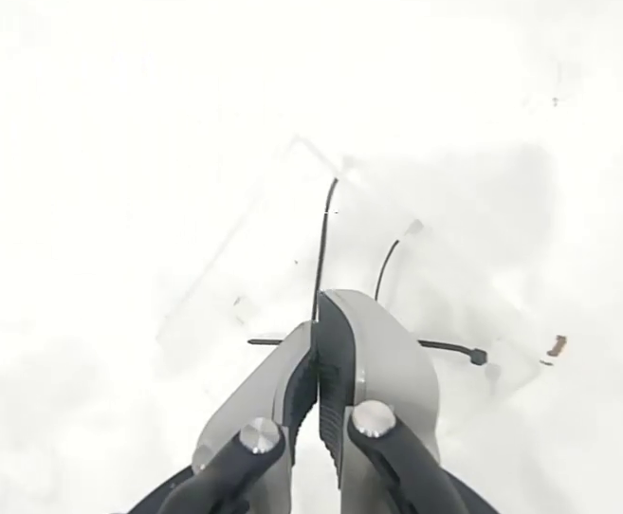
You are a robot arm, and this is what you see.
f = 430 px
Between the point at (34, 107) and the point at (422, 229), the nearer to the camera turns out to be the point at (422, 229).
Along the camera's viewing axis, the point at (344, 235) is 16.4 cm out.
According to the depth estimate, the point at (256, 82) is 17.2 cm from the camera.
